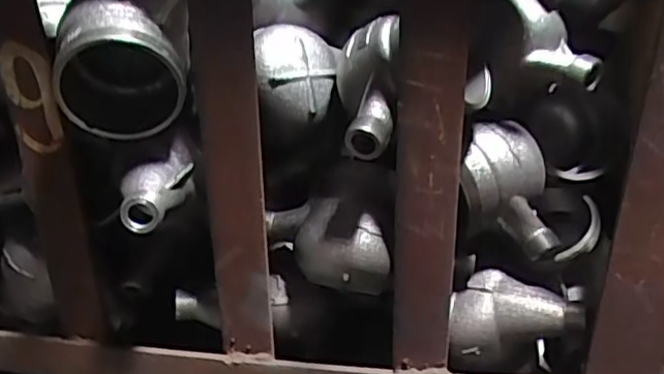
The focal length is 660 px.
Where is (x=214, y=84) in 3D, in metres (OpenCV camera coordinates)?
(-0.074, -0.065, 0.416)

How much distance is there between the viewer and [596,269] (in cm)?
50.1

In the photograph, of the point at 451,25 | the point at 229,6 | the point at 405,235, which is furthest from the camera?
the point at 451,25

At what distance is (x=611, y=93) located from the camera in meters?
0.510

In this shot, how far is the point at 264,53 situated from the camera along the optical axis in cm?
43.1

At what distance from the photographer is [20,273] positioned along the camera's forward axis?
20.24 inches

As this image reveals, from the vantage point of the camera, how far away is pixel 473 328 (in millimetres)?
472

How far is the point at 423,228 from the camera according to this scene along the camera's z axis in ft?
1.426

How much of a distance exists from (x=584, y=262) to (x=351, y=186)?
0.192m

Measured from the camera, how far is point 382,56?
408 mm

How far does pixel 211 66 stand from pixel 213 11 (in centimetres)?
3.5

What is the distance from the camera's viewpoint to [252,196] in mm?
442

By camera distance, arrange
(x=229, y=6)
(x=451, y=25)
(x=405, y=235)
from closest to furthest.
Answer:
(x=229, y=6)
(x=405, y=235)
(x=451, y=25)

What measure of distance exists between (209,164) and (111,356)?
193 millimetres

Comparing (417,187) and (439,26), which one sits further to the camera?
(439,26)

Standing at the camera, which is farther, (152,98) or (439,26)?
(439,26)

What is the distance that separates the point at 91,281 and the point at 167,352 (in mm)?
82

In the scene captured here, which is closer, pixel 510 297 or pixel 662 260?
pixel 662 260

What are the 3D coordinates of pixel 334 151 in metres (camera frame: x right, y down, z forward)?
(0.002, -0.025, 0.464)

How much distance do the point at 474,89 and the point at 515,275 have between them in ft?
0.463

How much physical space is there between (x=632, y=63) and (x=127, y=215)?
0.399 m

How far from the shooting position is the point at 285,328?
1.645 ft

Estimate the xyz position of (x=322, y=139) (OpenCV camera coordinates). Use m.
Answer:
(-0.007, -0.033, 0.460)
